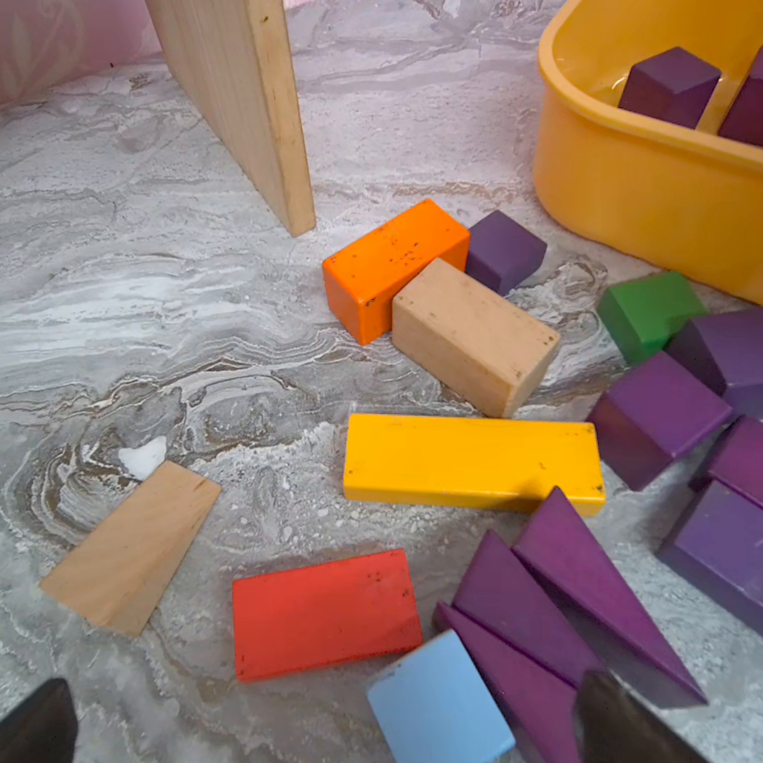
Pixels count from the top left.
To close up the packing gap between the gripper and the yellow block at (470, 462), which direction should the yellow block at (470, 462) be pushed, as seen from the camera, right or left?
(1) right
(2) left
(2) left
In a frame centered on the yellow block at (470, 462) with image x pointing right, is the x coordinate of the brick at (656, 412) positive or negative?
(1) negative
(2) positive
(2) positive
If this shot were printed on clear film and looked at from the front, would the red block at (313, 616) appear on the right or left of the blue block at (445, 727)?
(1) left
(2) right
(1) left
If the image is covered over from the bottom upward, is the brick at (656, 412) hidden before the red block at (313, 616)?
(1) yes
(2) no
(2) no
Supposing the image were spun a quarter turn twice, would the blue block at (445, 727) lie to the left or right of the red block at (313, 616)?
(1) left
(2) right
(1) left
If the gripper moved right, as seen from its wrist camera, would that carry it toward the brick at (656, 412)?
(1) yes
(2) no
(1) yes
